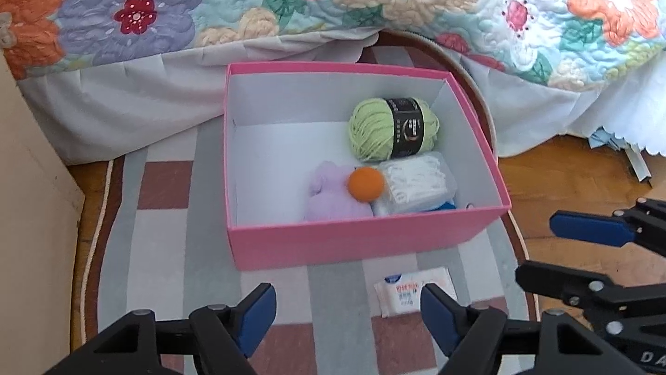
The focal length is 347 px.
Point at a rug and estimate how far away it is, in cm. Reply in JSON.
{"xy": [165, 248], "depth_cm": 34.6}
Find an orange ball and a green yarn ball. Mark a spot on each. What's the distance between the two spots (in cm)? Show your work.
Orange ball: pixel (366, 183), depth ≈ 37.4 cm
Green yarn ball: pixel (387, 130), depth ≈ 40.5 cm
Difference in the image plane ≈ 7.3 cm
Depth difference = 40.5 − 37.4 = 3.1 cm
Distance = √(difference in the image plane² + depth difference²) = √(7.3² + 3.1²) = 7.9 cm
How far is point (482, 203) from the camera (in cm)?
38.6
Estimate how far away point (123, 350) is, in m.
0.073
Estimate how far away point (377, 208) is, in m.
0.405
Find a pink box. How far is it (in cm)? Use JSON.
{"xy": [365, 243], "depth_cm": 34.4}
